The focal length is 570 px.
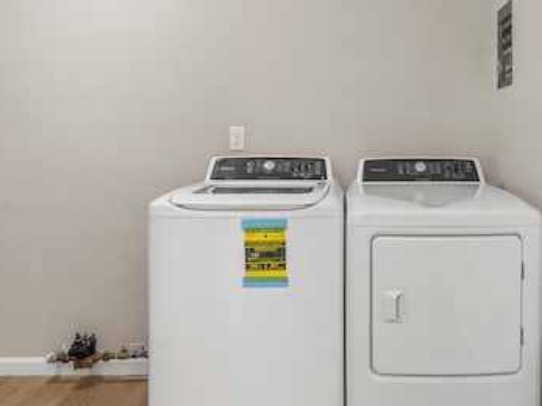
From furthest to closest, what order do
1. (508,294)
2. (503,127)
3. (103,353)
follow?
1. (103,353)
2. (503,127)
3. (508,294)

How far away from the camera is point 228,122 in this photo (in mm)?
2666

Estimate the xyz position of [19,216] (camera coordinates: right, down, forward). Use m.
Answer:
(-1.14, 0.05, 2.85)

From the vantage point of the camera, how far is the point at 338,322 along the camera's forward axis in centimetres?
186

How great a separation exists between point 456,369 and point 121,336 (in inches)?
64.4

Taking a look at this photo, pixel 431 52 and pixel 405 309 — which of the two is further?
pixel 431 52

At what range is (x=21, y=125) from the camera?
280cm

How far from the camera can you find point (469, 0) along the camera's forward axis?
2462mm

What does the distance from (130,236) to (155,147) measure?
0.43 m

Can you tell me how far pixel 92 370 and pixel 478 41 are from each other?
2332 mm

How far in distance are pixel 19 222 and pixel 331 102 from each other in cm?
155

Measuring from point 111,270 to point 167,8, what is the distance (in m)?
1.24

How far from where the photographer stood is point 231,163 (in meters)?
2.48

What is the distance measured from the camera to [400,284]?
5.85ft

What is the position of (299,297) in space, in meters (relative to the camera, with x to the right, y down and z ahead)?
(0.10, 0.30, 1.85)

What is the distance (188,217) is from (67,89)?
4.05 ft

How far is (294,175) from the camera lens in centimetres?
243

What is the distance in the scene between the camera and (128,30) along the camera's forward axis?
8.80 feet

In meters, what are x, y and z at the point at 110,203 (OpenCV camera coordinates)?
(-0.73, 0.00, 2.78)

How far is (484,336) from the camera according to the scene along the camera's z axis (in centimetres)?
176

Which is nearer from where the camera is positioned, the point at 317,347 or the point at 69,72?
the point at 317,347

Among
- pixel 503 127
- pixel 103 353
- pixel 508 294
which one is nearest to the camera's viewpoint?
pixel 508 294
